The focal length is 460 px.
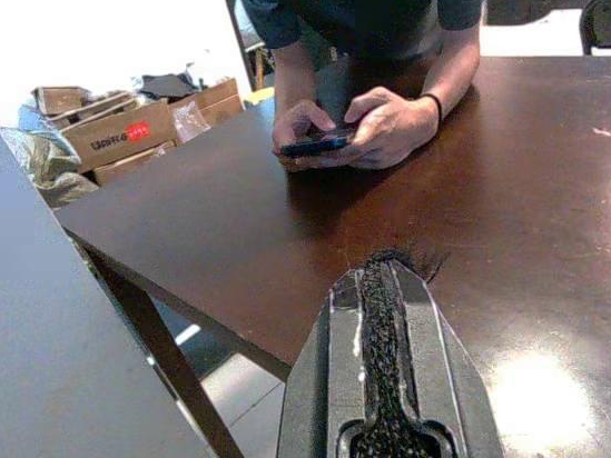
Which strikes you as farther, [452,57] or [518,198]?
[452,57]

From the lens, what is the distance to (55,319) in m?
0.44

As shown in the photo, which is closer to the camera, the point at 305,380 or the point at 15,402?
the point at 305,380

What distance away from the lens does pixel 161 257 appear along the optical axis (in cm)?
47.7

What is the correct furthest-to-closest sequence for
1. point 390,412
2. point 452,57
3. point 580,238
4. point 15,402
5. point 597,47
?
point 597,47, point 452,57, point 15,402, point 580,238, point 390,412

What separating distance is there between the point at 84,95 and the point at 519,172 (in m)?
1.49

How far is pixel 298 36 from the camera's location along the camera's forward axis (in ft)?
2.40

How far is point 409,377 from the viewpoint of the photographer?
0.07 m

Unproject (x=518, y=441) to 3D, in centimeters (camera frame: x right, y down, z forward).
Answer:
(11.2, 11.3, 23.4)

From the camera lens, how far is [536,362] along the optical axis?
0.27m

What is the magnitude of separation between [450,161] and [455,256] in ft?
0.56

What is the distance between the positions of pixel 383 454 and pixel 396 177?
1.499 ft

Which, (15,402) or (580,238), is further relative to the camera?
(15,402)

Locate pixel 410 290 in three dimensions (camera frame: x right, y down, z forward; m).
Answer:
(0.021, 0.012, 0.088)

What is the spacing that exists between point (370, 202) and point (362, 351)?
1.317ft

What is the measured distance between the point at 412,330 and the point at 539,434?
0.21 m

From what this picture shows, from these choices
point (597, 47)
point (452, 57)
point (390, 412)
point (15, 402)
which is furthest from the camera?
point (597, 47)

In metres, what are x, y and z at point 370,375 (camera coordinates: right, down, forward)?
(0.010, 0.024, 0.073)

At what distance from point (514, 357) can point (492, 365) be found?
1.5 centimetres

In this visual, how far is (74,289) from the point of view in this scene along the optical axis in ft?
1.45

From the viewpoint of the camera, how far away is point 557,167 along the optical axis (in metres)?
0.44

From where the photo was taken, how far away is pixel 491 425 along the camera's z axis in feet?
0.21

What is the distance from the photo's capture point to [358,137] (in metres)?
0.47
